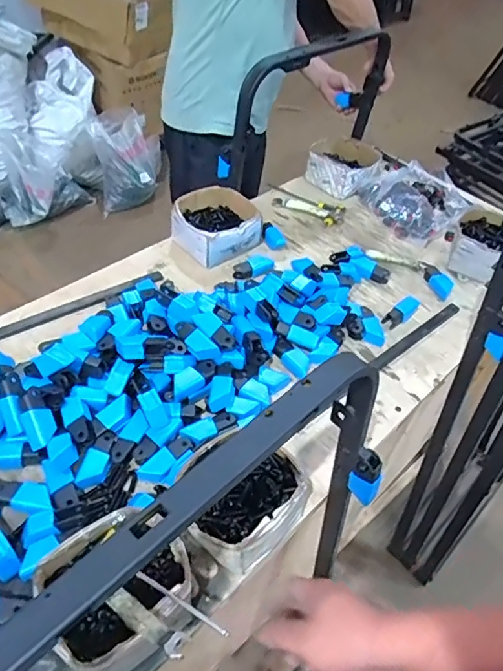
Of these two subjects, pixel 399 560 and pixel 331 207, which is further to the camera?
pixel 399 560

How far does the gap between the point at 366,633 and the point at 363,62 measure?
56.37 inches

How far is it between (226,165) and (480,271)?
0.593 meters

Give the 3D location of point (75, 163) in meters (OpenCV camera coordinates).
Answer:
(-0.835, -0.817, 2.461)

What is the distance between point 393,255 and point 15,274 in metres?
1.617

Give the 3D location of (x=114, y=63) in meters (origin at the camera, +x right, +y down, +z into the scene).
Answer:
(-0.684, -1.357, 2.576)

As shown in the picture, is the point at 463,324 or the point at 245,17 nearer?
the point at 463,324

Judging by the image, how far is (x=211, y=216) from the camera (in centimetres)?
112.0

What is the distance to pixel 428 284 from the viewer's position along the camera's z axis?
104.6 centimetres

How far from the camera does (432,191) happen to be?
1285 mm

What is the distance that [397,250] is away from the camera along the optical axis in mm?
1146

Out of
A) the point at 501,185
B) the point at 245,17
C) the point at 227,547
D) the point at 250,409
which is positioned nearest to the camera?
the point at 227,547

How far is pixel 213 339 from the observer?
0.806 m

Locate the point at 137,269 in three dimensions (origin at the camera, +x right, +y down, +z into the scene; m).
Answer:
(-0.228, -0.132, 1.031)

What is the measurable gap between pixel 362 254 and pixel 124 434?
62.0 centimetres

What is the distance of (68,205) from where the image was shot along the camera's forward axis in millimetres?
2443

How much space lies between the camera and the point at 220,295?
0.934m

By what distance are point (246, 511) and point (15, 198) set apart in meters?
2.148

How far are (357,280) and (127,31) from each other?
2.117 metres

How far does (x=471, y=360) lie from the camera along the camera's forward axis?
923mm

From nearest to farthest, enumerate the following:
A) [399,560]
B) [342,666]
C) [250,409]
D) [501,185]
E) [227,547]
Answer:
[342,666] < [227,547] < [250,409] < [399,560] < [501,185]

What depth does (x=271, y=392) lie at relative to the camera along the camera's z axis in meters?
0.826

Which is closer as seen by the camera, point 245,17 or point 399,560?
point 245,17
